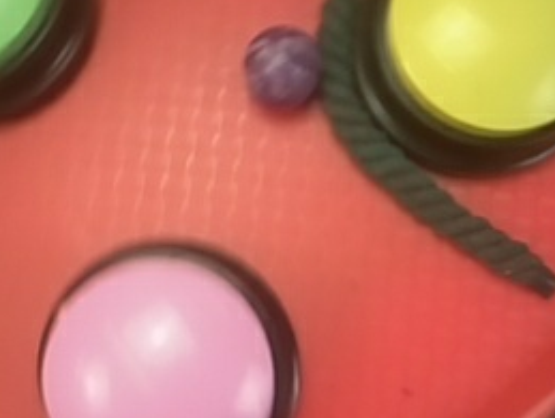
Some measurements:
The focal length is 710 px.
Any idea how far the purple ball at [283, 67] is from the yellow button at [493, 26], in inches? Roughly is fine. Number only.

3

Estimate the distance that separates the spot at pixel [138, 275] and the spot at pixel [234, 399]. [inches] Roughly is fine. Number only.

2

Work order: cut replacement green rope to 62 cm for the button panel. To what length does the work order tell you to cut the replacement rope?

The replacement rope should be cut to 62 cm.

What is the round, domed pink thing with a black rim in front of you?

It looks like a large push button.

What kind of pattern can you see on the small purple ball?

It has a mottled, marbled pattern of lighter and darker purple.

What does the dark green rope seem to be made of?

Twisted fibre strands

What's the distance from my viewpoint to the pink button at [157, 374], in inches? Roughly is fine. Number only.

8

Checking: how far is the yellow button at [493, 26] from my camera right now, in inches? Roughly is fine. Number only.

9

